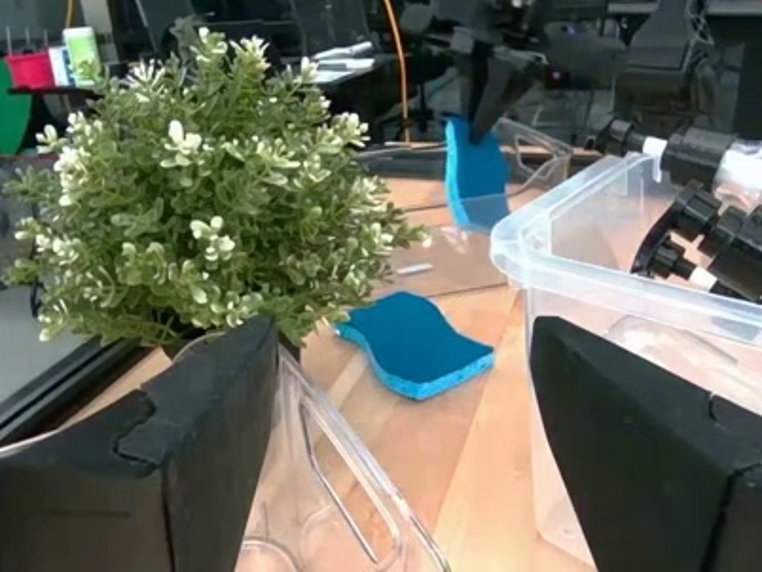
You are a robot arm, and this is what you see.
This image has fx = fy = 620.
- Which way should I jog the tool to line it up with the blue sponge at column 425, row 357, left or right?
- Should be right.
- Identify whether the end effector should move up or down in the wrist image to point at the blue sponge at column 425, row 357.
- Shift down, then it points at the blue sponge at column 425, row 357.
